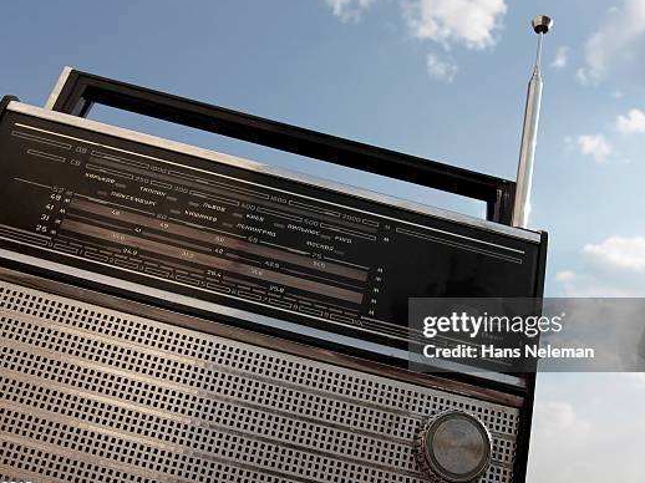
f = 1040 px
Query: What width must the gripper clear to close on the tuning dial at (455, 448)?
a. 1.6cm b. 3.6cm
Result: b
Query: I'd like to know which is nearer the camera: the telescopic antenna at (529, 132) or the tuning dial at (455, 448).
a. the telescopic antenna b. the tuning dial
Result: b
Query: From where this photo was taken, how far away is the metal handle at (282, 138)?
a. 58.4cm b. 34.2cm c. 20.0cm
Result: a
